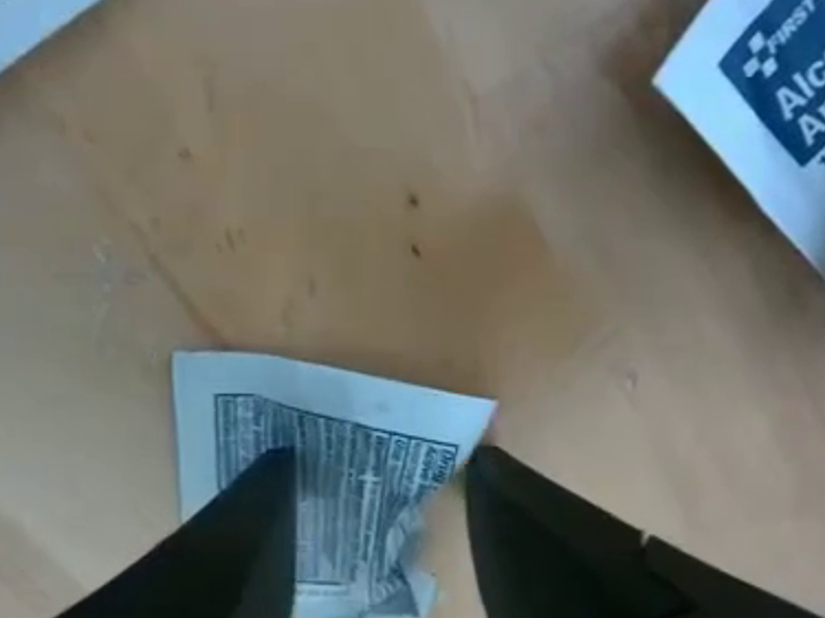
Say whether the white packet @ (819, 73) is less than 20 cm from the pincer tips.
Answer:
Yes
